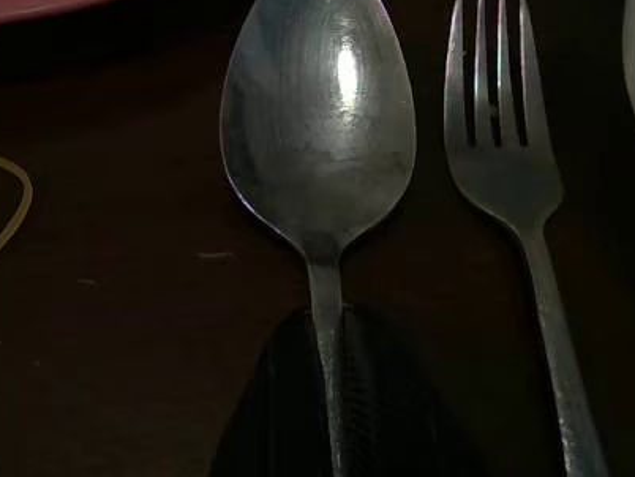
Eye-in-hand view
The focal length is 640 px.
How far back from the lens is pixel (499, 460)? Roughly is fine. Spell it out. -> ten centimetres
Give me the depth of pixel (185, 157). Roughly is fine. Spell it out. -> fourteen centimetres
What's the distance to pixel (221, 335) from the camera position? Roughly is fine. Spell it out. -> eleven centimetres
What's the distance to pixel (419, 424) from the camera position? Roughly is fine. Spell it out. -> eight centimetres
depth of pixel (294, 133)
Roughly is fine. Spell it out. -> twelve centimetres
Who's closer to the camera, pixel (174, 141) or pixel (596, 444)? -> pixel (596, 444)
